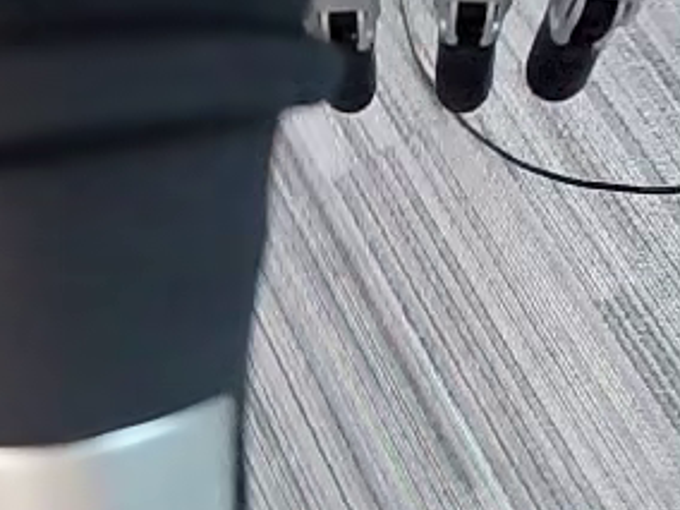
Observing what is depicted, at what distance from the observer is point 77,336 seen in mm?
82

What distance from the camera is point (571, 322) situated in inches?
22.86

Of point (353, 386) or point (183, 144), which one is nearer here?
point (183, 144)

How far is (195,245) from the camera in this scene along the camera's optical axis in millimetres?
84

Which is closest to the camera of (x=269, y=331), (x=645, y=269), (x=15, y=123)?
(x=15, y=123)

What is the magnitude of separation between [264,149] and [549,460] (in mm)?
528

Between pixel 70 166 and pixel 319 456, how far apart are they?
0.57m

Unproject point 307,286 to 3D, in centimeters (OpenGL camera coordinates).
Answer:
(-3.0, -2.9, -66.7)

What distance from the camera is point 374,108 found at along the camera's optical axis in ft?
2.29

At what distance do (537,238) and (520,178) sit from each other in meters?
0.06

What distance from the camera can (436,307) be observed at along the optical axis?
62.1cm

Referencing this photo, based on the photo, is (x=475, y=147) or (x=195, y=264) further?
(x=475, y=147)

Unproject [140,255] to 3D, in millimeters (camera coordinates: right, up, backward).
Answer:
(-22, 0, -81)

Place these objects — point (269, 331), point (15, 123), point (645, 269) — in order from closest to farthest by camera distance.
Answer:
point (15, 123) → point (645, 269) → point (269, 331)

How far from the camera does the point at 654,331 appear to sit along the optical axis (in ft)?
1.83

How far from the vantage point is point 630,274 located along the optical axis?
0.58 metres

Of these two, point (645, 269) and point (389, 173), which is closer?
point (645, 269)

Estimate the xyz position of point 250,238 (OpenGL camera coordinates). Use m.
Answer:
(-0.011, 0.002, -0.090)

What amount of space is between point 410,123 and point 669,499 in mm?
384

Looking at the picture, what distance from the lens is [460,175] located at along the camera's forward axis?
2.126 ft

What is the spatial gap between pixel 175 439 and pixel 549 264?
54.4 centimetres

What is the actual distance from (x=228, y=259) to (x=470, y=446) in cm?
52.7

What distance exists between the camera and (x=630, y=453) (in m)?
0.54
